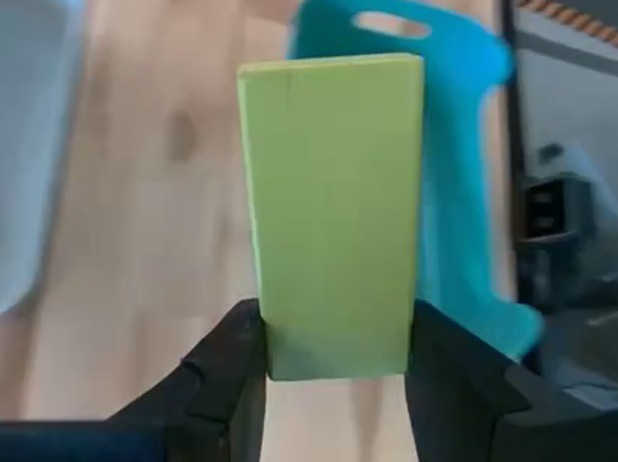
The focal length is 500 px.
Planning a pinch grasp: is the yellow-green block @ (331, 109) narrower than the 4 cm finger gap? yes
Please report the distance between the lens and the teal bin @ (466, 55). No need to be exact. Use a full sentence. The distance from the camera to the teal bin @ (466, 55) comes out to 31 cm.
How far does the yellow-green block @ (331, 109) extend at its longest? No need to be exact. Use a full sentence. The real-world length of the yellow-green block @ (331, 109) comes to approximately 6 cm.
